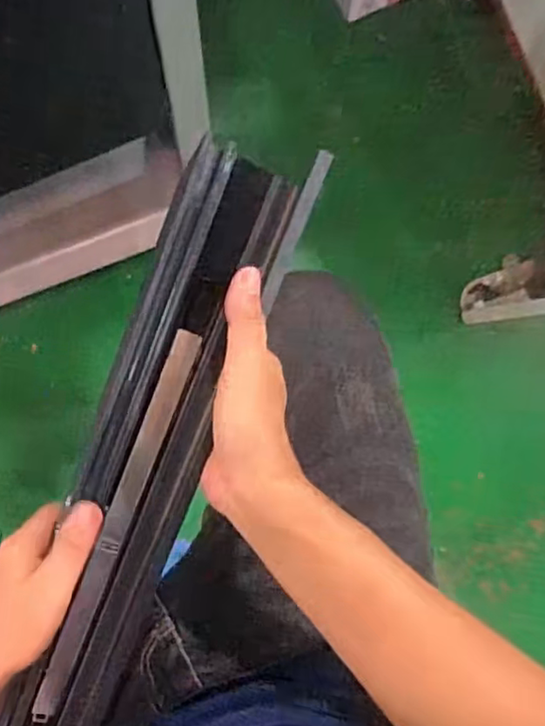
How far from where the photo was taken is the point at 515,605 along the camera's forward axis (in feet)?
4.017

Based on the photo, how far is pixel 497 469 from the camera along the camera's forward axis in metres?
1.278

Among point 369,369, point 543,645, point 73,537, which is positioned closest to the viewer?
point 73,537

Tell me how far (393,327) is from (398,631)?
110.5 centimetres

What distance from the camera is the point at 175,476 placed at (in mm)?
427

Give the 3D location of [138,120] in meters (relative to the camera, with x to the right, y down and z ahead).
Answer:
(-0.205, -0.344, 0.965)

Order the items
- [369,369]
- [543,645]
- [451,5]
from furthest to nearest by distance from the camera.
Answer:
1. [451,5]
2. [543,645]
3. [369,369]

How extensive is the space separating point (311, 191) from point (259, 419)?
0.473 feet

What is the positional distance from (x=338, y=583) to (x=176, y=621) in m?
0.198

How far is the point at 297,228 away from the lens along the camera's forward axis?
0.416 meters

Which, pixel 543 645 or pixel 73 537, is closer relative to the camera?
pixel 73 537

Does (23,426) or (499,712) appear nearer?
(499,712)

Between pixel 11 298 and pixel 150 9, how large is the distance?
23.75 inches

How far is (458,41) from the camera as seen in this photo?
4.728 ft

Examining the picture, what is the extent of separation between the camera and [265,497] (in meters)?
0.373

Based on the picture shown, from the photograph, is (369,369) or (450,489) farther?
(450,489)

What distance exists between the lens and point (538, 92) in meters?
1.340

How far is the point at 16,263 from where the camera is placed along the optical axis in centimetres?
120.0

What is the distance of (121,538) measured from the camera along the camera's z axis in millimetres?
417

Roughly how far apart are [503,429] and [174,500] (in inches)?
40.17

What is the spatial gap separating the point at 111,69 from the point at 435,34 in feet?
2.616

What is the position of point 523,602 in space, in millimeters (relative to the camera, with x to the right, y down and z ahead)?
(458, 462, 1225)

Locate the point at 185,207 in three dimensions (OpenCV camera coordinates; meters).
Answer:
(-0.057, -0.091, 0.401)
